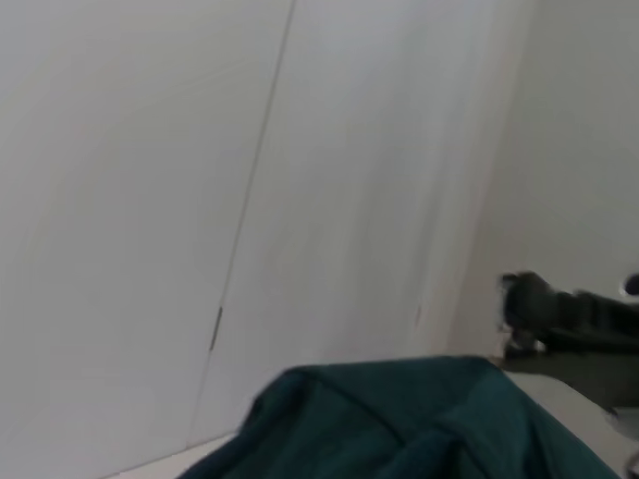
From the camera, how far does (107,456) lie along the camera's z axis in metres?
0.562

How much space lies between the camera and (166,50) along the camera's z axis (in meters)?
0.515

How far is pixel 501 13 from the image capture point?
54.50 inches

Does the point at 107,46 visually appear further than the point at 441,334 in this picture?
No

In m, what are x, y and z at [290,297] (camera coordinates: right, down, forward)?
(-0.036, 0.071, 0.803)

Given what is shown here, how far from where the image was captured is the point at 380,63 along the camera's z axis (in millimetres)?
888

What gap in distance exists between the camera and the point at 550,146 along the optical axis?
1.668 meters

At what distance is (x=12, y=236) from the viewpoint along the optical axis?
427 mm

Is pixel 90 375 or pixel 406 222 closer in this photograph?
pixel 90 375

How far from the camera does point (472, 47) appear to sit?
1259 millimetres

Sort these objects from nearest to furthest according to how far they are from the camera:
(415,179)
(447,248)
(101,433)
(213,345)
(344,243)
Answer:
(101,433)
(213,345)
(344,243)
(415,179)
(447,248)

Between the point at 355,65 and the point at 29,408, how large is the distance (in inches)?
21.37

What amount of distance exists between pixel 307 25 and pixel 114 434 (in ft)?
1.447

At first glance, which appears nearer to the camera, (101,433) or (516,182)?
(101,433)

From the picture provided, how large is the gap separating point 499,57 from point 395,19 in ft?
2.101

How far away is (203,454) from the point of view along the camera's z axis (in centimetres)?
67.1

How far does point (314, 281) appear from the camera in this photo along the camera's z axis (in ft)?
2.805

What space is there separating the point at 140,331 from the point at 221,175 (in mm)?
160

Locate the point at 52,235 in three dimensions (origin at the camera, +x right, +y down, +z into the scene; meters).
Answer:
(-0.182, -0.003, 0.456)

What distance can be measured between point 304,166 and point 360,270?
287mm

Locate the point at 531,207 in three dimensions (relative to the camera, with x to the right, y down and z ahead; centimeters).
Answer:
(53.3, -8.1, 167.3)

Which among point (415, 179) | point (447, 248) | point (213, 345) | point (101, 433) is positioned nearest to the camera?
point (101, 433)

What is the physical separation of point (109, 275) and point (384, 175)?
1.859 ft
